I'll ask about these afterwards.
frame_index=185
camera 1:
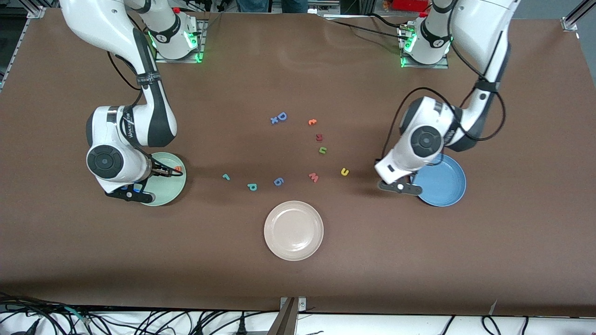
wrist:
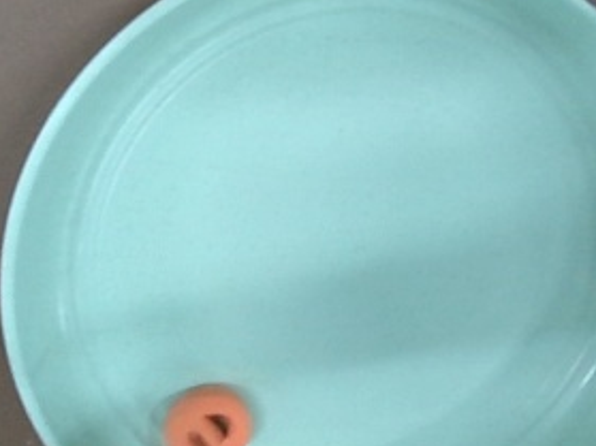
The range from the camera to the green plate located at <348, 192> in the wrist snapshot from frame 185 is 24 cm.
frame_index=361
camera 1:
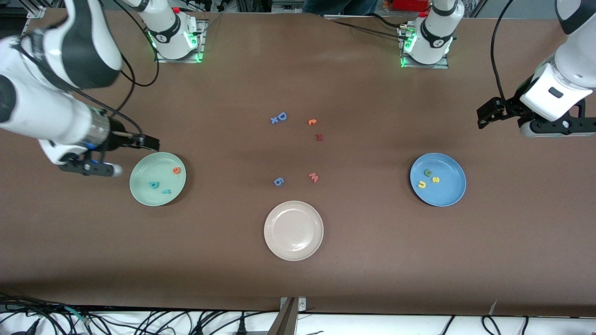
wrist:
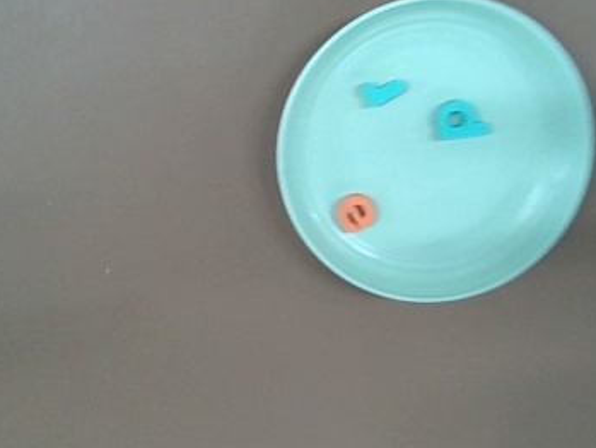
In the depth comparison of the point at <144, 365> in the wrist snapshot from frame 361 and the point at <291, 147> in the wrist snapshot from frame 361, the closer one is the point at <291, 147> in the wrist snapshot from frame 361.
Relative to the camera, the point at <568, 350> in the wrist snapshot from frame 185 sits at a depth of 26 cm.
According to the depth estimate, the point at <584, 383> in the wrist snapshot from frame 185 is 26 cm from the camera.
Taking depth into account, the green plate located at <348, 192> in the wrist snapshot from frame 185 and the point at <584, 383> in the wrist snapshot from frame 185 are 10 cm apart.
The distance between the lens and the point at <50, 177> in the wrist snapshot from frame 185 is 22 cm.
